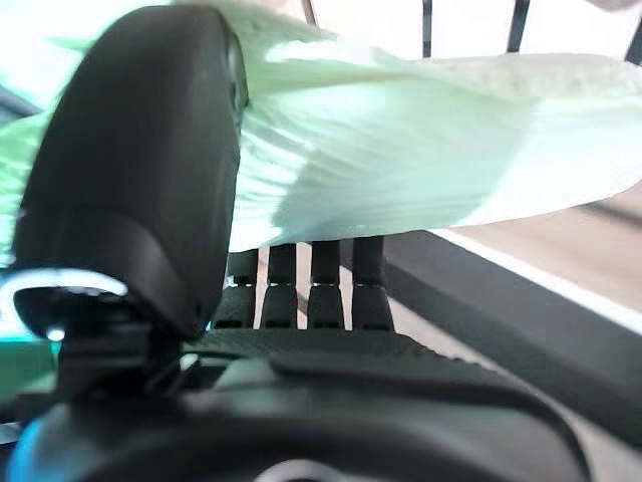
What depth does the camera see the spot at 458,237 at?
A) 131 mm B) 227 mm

B

